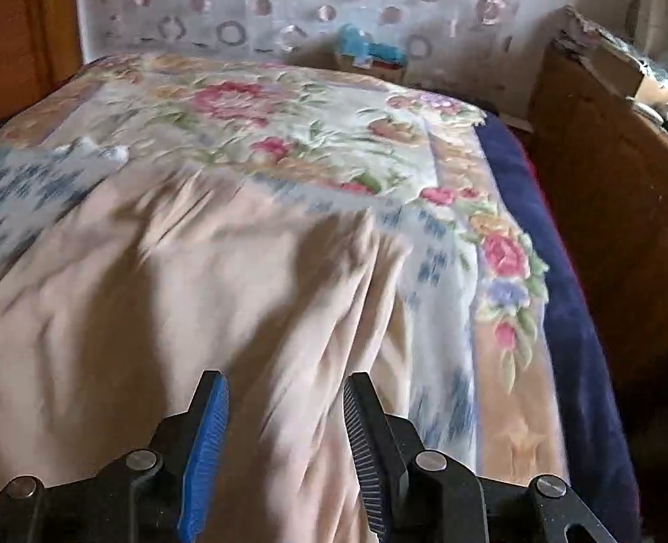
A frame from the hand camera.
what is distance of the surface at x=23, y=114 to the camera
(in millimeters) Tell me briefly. About 771 mm from the camera.
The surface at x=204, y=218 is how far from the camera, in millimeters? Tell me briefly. Approximately 248 mm.
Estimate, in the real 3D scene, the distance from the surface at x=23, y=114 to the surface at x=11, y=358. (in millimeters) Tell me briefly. Close to 972 mm.
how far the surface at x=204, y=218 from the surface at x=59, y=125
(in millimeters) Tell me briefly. Around 866 mm.
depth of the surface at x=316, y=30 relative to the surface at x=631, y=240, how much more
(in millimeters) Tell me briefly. Roughly 644 mm farther from the camera.
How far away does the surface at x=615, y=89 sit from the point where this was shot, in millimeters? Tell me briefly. About 1125 mm from the camera.
